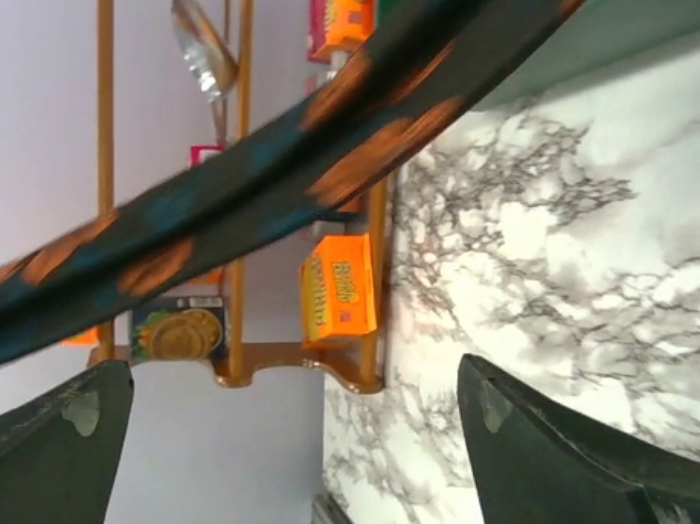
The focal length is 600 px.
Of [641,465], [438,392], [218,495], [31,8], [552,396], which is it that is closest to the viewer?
[641,465]

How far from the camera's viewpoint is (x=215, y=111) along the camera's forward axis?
631 millimetres

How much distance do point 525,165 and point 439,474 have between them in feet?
0.910

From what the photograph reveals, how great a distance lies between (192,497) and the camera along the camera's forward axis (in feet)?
2.720

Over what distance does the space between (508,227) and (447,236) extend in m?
0.090

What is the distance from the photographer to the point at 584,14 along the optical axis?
0.254 meters

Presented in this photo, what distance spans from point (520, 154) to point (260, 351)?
426mm

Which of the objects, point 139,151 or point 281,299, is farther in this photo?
point 281,299

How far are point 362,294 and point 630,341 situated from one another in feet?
1.069

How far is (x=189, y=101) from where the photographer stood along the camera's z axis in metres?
0.800

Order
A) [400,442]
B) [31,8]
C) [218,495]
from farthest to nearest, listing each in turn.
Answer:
[218,495], [31,8], [400,442]

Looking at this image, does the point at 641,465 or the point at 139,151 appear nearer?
the point at 641,465

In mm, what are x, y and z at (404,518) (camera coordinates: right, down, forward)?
(55, 258, 592)

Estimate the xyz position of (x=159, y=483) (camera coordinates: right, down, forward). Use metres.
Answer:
(-0.268, 0.312, 0.812)

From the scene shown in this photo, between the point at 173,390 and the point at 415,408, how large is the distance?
0.390 metres

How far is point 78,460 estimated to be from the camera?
0.110m

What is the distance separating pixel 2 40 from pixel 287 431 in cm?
64.2

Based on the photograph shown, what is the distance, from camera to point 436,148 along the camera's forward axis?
544mm

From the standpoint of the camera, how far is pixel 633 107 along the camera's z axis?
332 mm

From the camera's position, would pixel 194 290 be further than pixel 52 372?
No

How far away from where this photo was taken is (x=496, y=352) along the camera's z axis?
0.447m

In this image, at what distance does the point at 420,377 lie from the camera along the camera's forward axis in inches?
22.22

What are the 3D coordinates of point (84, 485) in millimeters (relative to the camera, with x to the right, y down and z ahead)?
(-52, 44, 112)
